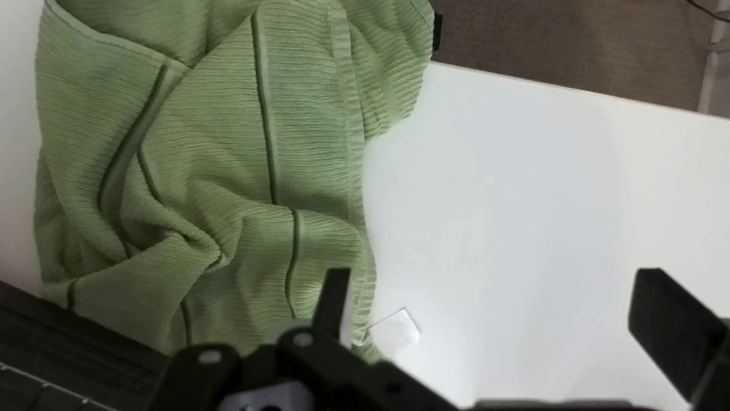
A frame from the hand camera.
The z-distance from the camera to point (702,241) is 52.1 centimeters.
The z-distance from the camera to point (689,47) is 135.7 centimeters.
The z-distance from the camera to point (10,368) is 32.3 centimeters.
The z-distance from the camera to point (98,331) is 38.0 centimeters.
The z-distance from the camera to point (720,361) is 9.5 centimeters.
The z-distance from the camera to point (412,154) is 44.3 centimeters.
